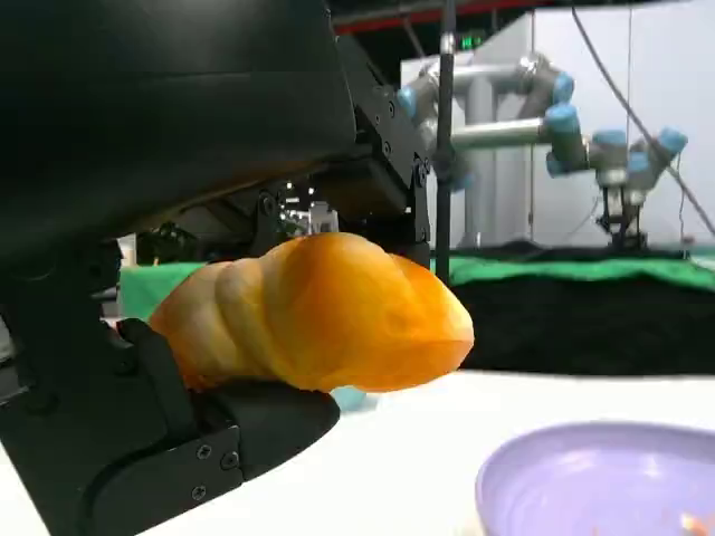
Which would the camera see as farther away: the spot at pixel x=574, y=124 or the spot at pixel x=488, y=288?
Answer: spot at pixel x=574, y=124
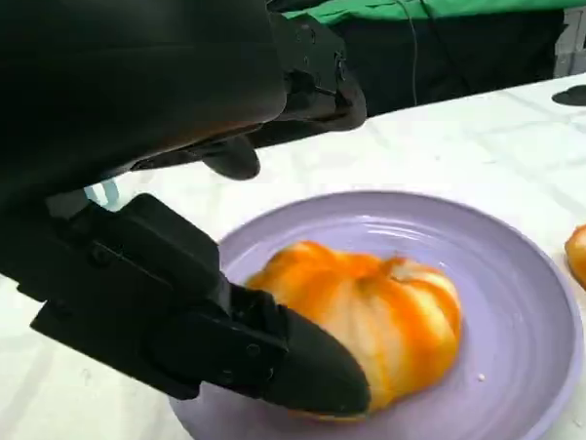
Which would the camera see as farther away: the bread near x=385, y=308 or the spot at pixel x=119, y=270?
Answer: bread near x=385, y=308
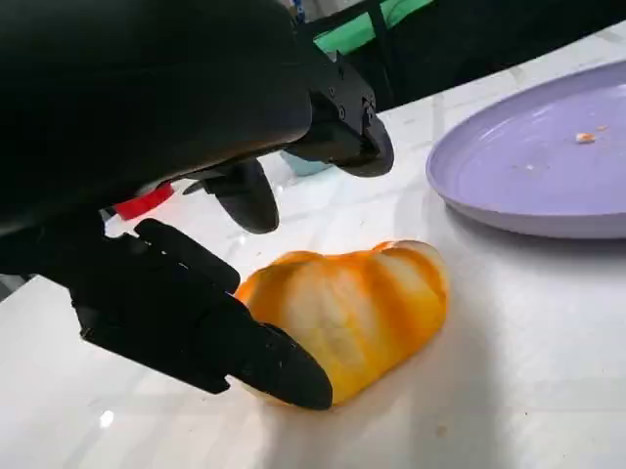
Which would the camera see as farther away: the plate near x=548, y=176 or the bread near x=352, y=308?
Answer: plate
